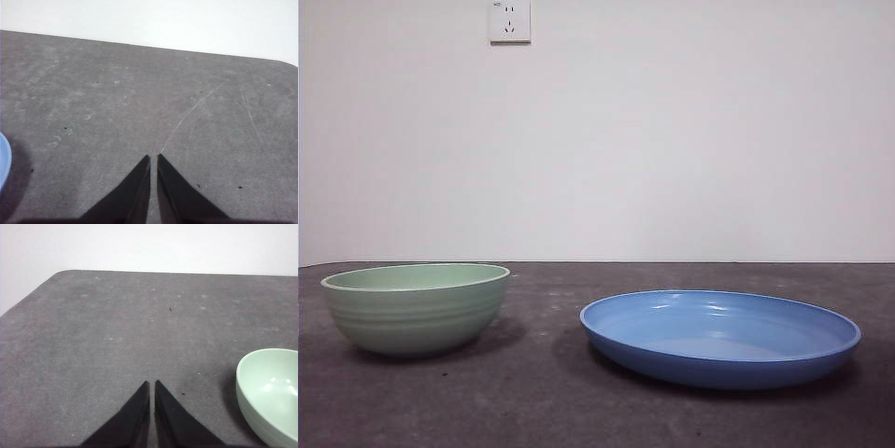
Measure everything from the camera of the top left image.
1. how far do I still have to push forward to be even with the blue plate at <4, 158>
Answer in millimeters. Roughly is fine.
94
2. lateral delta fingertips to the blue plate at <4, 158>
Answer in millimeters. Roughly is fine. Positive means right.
-165
